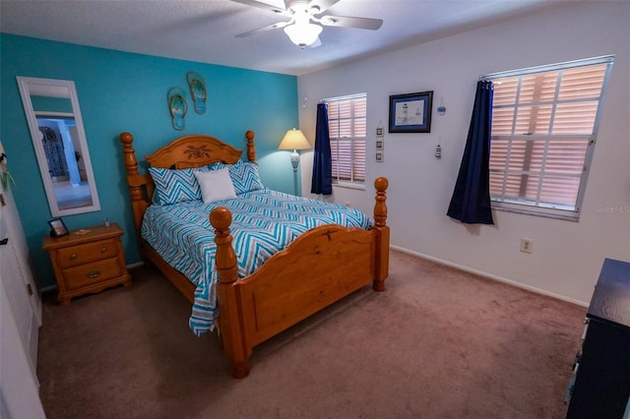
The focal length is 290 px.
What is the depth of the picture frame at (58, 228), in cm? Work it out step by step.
Endpoints: (53, 218), (61, 236)
True size ≈ 16.9 cm
Size in the image = √((61 − 53)² + (236 − 218)²) = 20 px
Depth = focal length × true size ÷ size in the image = 290 × 16.9 ÷ 20 = 245.1 cm
